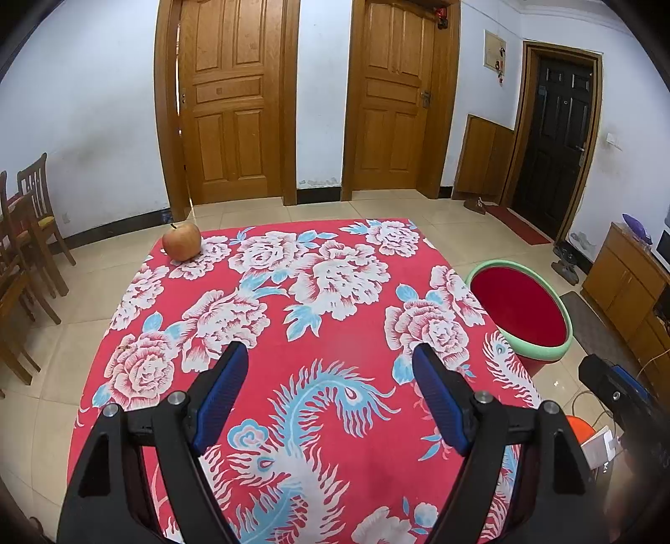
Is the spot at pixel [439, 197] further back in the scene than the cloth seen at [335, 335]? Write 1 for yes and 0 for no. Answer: 1
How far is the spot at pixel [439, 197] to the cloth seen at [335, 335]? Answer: 2.396 m
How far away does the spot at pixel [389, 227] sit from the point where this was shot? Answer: 0.515 m
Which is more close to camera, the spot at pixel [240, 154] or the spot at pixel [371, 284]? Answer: the spot at pixel [371, 284]
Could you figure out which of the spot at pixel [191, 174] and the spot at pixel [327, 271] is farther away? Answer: the spot at pixel [191, 174]
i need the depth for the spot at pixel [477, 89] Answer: 1.584 m
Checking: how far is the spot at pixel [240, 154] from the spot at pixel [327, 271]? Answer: 1.816 m
